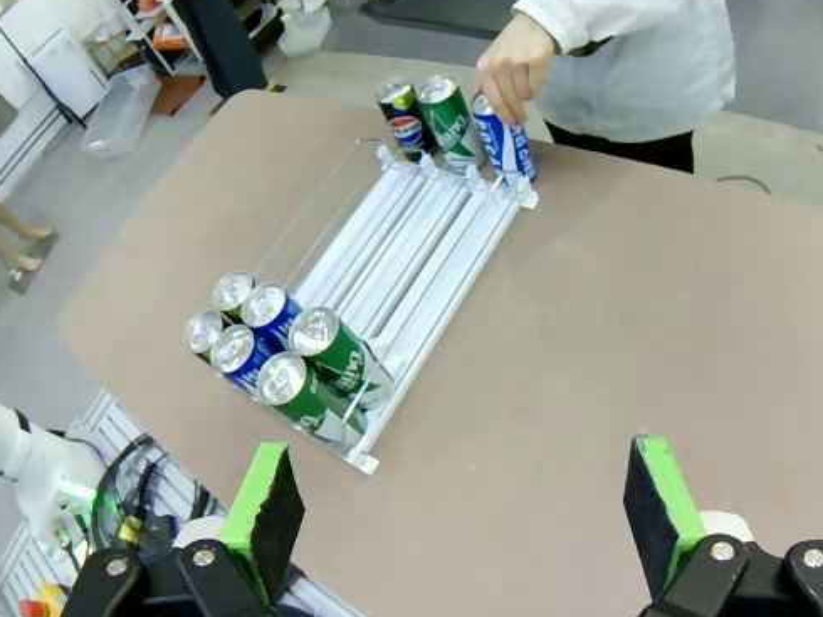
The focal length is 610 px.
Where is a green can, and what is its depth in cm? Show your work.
Location: (346, 363)
Opposite edges: (322, 377), (360, 339)
Apparent size = sqrt((360 - 322)**2 + (377 - 339)**2) = 54 px
Physical size ~ 5.1 cm
Distance = focal length * physical size / apparent size = 610 * 5.1 / 54 = 57.6 cm
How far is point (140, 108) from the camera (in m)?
2.923
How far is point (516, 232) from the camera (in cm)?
72.3
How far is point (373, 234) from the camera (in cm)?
78.1
